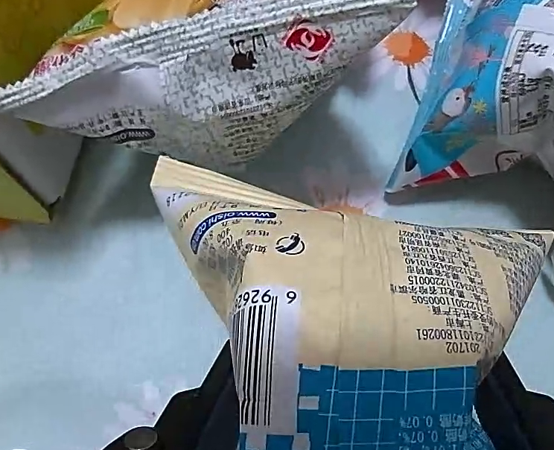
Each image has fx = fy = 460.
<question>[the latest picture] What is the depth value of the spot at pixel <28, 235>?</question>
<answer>17.8 cm</answer>
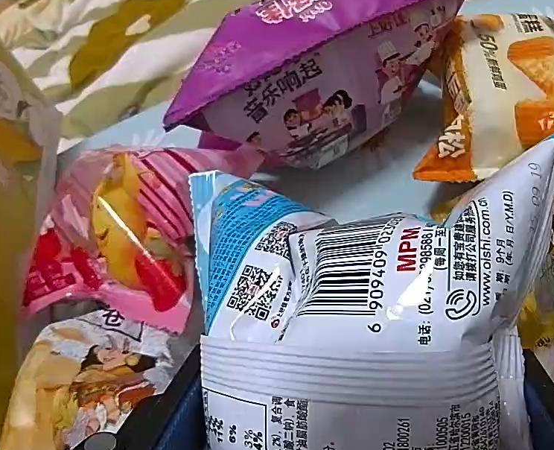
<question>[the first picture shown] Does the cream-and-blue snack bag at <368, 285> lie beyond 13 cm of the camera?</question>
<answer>no</answer>
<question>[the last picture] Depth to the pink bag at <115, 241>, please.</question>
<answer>17.5 cm</answer>
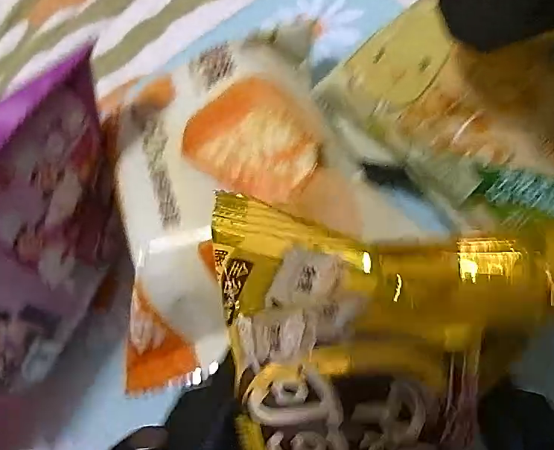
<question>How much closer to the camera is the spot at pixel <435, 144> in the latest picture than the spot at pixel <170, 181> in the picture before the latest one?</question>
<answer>8.1 cm</answer>
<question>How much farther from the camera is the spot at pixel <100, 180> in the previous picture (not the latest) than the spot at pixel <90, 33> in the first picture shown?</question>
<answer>7.0 cm</answer>
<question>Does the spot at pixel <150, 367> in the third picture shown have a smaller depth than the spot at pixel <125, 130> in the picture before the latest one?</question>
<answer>yes</answer>
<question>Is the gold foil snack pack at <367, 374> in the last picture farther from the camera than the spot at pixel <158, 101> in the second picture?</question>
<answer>no</answer>
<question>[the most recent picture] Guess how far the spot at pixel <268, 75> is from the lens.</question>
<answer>13.8 cm</answer>
